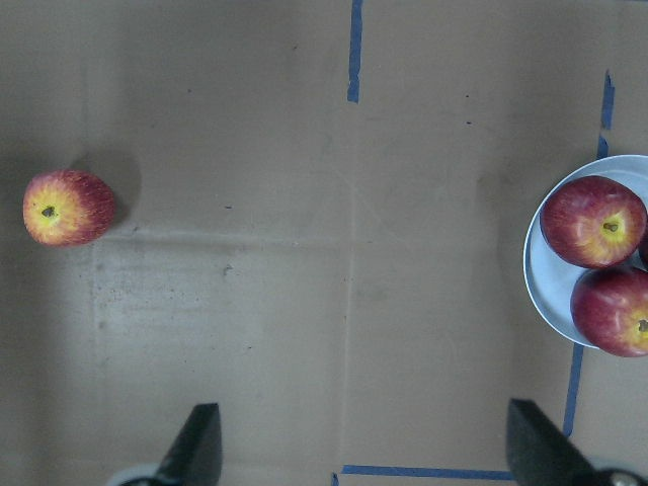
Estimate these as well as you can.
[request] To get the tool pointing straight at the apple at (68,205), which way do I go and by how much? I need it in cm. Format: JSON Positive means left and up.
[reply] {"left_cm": 22.9, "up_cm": 6.8}
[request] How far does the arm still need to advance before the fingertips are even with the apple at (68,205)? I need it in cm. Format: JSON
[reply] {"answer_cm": 24.0}
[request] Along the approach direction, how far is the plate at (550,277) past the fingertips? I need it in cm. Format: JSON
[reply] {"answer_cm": 29.5}
